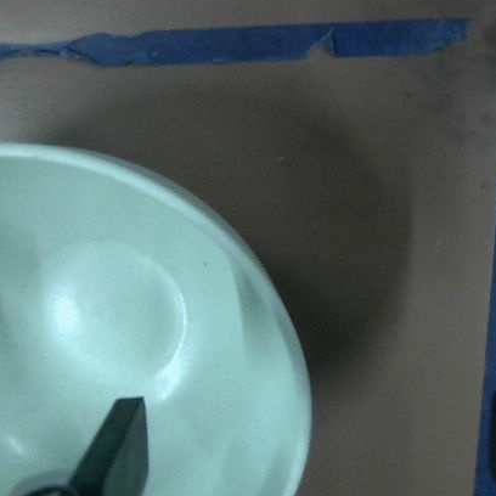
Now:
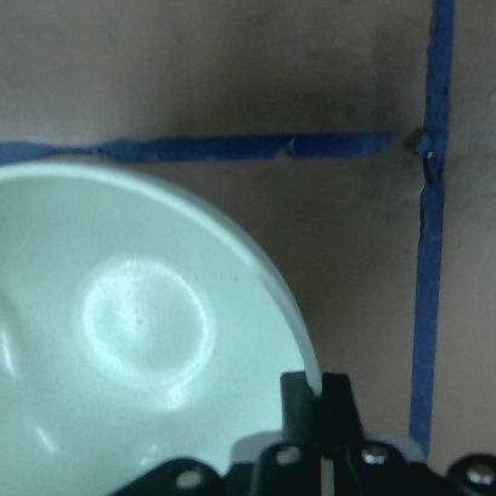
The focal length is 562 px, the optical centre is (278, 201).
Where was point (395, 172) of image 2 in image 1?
[472, 74]
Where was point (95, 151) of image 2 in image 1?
[64, 51]
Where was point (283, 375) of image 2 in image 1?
moved
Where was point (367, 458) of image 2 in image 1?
on the gripper
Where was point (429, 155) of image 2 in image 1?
out of view
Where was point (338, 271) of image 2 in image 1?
[391, 214]
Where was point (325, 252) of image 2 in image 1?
[373, 187]
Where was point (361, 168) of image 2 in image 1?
[425, 70]
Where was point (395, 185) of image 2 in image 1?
[471, 93]
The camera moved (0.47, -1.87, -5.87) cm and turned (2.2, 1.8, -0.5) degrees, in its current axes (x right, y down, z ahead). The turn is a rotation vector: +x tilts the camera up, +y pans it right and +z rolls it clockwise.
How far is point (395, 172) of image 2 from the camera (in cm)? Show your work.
Same point in image 1: (472, 74)
Lens distortion: small
Without the rotation = (472, 74) rotated by (-2.2, -1.8, 0.5) degrees = (452, 99)
Shift in y = 99 - 172 = -73 px
Pixels from centre = 99 - 201 = -102 px
Depth = (focal length · move down - pixels from centre · move ahead) / shift = (562 · (-1.87) - (-102) · (-5.87)) / (-73) = (-1050.94 - 598.74) / (-73) = -1649.68 / (-73) = 22.6 cm
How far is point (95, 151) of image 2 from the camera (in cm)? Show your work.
Same point in image 1: (64, 51)
Lens distortion: small
Without the rotation = (64, 51) rotated by (-2.2, -1.8, 0.5) degrees = (47, 70)
Shift in y = 70 - 151 = -81 px
Pixels from centre = 70 - 201 = -131 px
Depth = (focal length · move down - pixels from centre · move ahead) / shift = (562 · (-1.87) - (-131) · (-5.87)) / (-81) = (-1050.94 - 768.97) / (-81) = -1819.91 / (-81) = 22.5 cm
